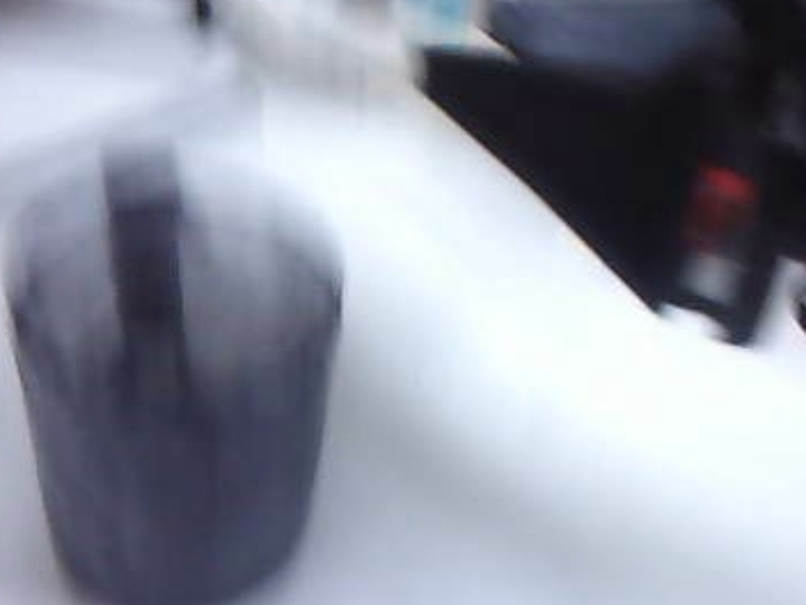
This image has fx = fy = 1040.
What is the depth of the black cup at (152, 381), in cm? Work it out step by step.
True size ≈ 7.4 cm
Edge pixels: (16, 369), (326, 397)
Size in pixels = √((326 − 16)² + (397 − 369)²) = 311 px
Distance = focal length × true size ÷ size in pixels = 1040 × 7.4 ÷ 311 = 24.7 cm
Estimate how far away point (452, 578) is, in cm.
32.7
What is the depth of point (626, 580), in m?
0.342
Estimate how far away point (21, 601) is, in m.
0.289
